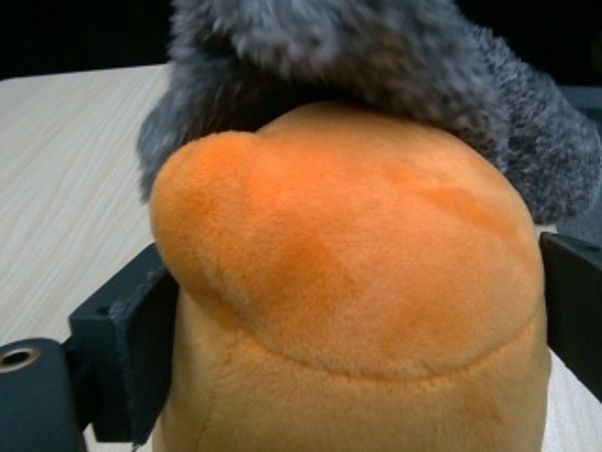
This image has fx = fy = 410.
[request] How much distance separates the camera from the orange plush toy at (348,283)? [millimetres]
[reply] 59
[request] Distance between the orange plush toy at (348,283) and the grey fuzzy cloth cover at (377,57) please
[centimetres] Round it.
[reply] 5
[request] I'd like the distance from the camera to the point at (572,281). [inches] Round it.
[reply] 3
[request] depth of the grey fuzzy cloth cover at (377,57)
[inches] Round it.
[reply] 3
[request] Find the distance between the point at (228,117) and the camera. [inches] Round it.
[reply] 4
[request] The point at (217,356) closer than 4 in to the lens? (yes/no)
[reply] Yes.
